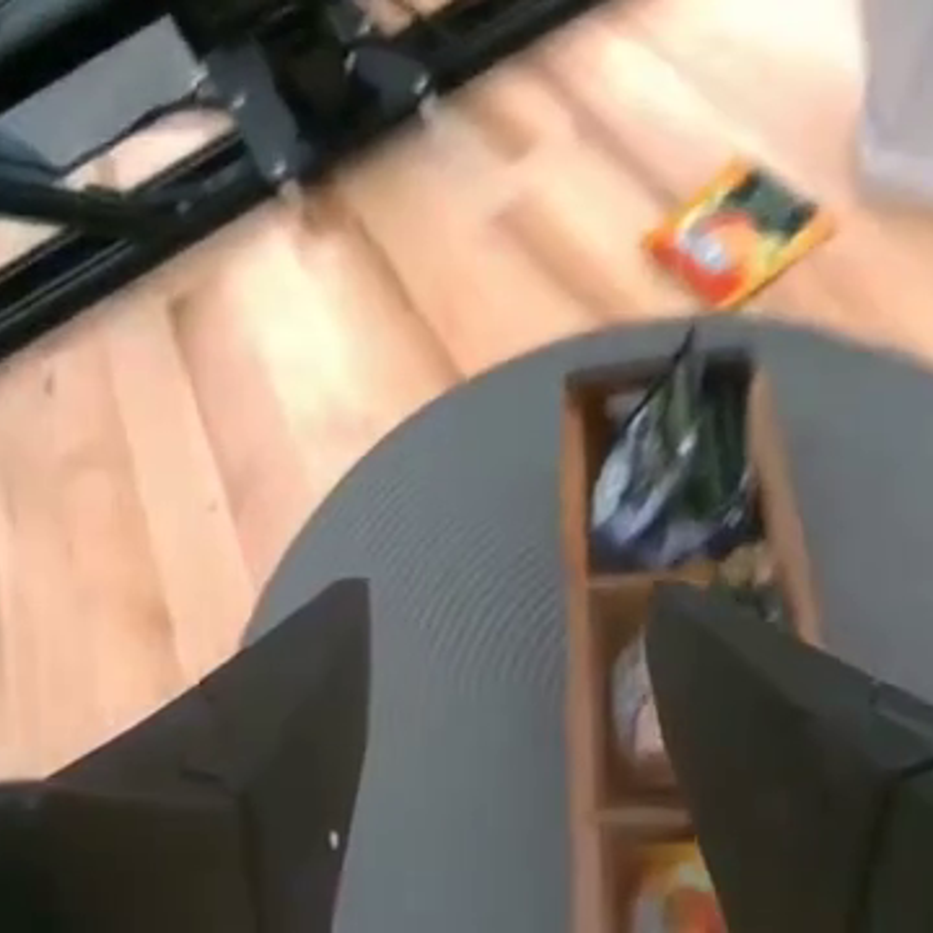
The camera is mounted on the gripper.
Q: Need the left-right offset of the dark packet at (659, 467) wrt the fingertips. I need it in cm. Answer in JSON. Positive means right.
A: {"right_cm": 6.4}
Q: How far must I push the gripper forward so the fingertips line up with the dark packet at (659, 467)? I need it in cm. Answer in JSON.
A: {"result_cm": 17.0}
